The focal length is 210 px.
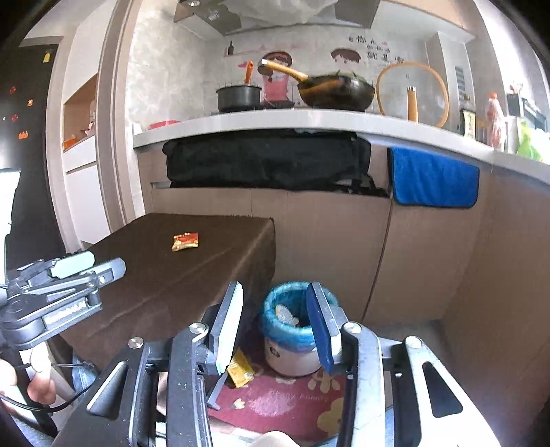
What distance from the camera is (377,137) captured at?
1.717 feet

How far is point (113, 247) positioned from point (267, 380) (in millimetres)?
651

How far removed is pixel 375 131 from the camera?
504 millimetres

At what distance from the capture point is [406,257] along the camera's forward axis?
628 millimetres

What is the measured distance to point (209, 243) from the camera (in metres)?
0.492

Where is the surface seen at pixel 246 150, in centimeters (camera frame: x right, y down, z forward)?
(-8.3, -24.4, 59.8)

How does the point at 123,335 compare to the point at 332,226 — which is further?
the point at 332,226

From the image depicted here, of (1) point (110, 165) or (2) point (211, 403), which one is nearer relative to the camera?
(2) point (211, 403)

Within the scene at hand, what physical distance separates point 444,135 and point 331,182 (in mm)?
411

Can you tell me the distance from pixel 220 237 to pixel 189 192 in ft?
0.947

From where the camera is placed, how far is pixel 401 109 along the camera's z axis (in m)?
0.821

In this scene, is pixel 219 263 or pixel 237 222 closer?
pixel 219 263

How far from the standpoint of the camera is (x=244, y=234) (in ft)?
1.784

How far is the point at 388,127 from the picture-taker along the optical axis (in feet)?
1.602

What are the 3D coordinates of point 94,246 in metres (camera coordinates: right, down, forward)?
(-0.530, 0.040, 0.455)

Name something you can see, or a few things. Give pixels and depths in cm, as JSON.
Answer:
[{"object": "yellow wrapper", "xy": [241, 371], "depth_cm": 60.9}, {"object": "blue liner", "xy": [292, 330], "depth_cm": 52.1}]

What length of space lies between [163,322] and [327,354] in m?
0.263

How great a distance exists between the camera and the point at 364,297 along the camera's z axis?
0.728 meters
